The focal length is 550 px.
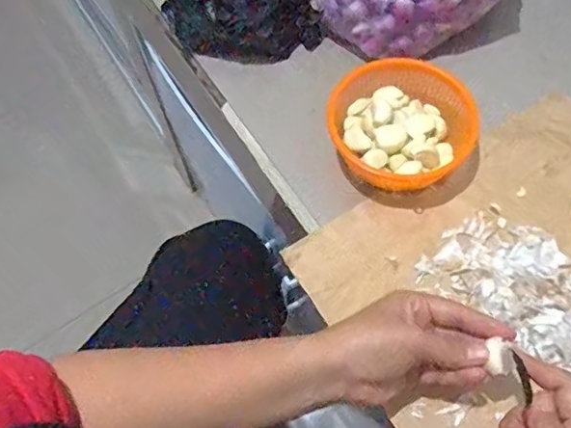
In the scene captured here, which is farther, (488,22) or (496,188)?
(488,22)

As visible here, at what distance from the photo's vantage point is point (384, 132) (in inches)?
20.36

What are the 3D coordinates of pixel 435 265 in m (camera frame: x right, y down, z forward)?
(0.135, 0.046, 0.489)

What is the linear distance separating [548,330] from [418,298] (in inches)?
4.69

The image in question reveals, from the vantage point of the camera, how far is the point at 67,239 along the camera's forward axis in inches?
49.61

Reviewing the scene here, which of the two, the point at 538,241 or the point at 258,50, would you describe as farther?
the point at 258,50

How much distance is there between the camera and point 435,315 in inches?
16.22

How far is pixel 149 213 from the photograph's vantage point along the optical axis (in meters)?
1.328

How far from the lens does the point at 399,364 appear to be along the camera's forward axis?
38.9cm

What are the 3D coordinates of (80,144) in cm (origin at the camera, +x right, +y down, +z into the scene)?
(-42.0, -14.4, 116.2)

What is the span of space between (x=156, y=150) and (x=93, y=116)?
165mm

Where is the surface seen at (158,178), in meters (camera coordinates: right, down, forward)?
(-0.292, -0.081, 1.297)

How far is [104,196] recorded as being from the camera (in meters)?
1.259

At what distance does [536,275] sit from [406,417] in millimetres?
165

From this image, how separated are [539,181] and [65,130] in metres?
0.918

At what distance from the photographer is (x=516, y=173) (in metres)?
0.533

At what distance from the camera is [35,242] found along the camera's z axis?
1215 millimetres

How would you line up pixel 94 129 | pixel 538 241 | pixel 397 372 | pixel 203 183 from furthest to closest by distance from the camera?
pixel 203 183 → pixel 94 129 → pixel 538 241 → pixel 397 372

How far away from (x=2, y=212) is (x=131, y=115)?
12.69 inches

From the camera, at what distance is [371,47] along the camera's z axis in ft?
1.921

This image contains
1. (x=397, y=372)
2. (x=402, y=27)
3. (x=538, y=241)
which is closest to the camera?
(x=397, y=372)

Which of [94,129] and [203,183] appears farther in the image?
[203,183]

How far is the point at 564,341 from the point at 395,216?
0.580ft
